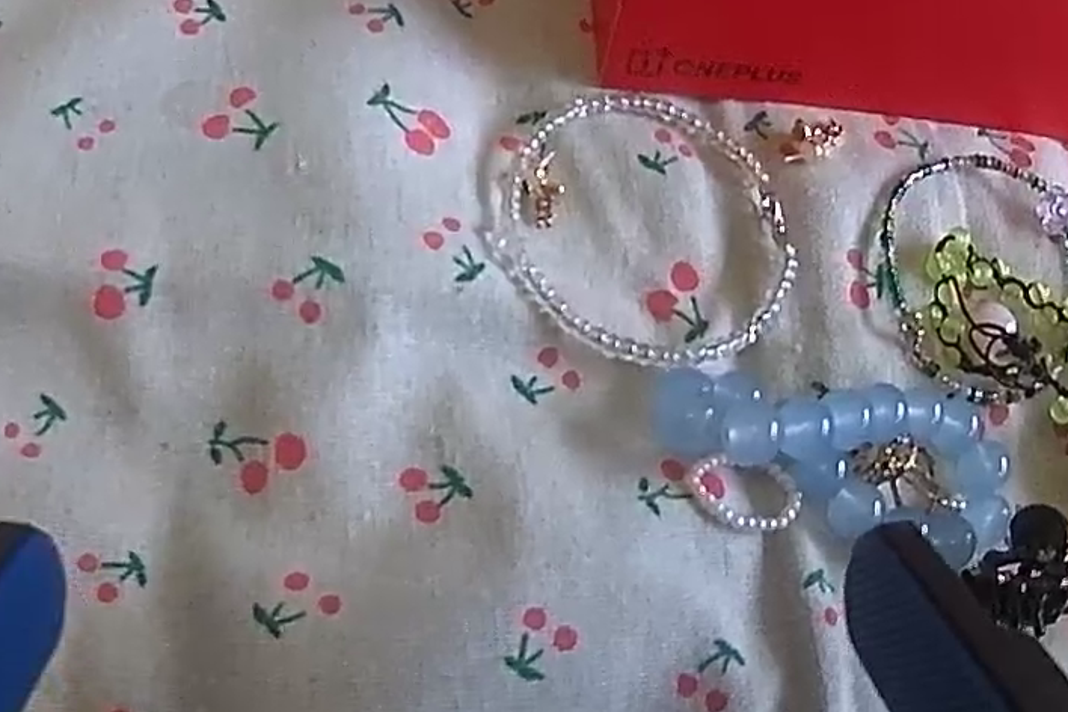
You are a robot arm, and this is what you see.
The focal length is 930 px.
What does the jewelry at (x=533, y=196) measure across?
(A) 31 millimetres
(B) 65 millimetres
B
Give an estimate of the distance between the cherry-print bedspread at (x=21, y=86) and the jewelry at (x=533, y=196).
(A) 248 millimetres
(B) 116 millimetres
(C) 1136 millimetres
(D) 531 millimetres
B
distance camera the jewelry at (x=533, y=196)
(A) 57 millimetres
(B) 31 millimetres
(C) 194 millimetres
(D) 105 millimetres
C
